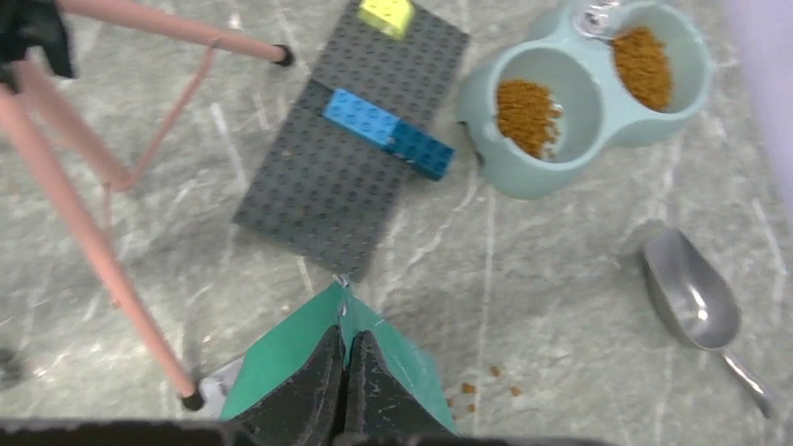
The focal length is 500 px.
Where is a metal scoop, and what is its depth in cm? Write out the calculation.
Position in the image: (693, 299)
Endpoints: (692, 345), (737, 305)
Size in the image = √((737 - 692)² + (345 - 305)²) = 60 px
Real size ≈ 6.3 cm
Distance from the camera = focal length × real size / size in the image = 500 × 6.3 / 60 = 52.5 cm
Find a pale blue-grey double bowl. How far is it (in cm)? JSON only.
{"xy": [564, 60], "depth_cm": 51.1}
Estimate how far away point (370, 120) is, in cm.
47.3
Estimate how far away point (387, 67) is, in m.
0.49
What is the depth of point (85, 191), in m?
0.44
